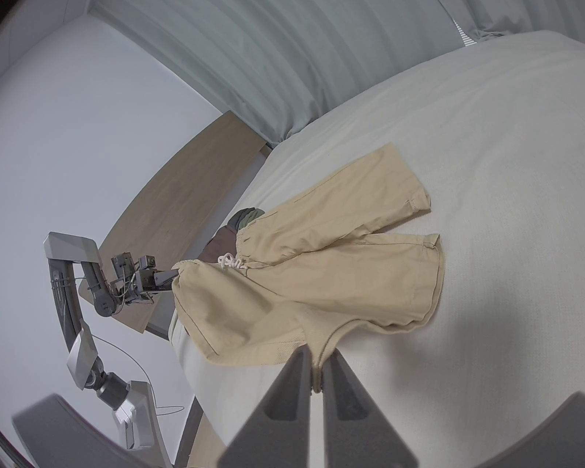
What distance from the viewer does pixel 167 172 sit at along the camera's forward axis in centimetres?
98.9

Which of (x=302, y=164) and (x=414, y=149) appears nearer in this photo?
(x=414, y=149)

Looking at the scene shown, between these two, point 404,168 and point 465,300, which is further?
point 404,168

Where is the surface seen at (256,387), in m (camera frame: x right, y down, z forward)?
(-0.061, 0.232, 0.239)

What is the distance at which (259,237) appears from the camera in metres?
0.465

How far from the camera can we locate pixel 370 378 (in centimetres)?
14.7

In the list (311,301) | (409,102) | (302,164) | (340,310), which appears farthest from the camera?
(302,164)

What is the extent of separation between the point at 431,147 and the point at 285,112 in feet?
3.956

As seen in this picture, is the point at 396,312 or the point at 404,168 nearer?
the point at 396,312

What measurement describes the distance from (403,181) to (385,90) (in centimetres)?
71.0

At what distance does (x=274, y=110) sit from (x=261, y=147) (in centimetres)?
29.2

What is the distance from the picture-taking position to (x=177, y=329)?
689mm

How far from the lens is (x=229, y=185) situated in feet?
3.962

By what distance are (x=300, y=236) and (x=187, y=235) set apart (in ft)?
2.918

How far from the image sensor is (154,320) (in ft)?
2.682

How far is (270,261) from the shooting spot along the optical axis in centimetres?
37.8

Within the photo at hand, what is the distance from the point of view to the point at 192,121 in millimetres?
1170

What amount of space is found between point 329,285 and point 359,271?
4.4 cm

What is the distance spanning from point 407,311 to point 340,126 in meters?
0.734

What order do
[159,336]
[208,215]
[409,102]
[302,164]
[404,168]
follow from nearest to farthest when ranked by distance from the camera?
1. [404,168]
2. [409,102]
3. [302,164]
4. [159,336]
5. [208,215]

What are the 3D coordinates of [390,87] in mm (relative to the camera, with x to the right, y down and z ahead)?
(402, -649, 641)

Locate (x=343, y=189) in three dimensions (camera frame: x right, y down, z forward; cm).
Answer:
(10.0, -8.9, 36.5)

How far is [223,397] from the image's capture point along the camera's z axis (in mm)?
272
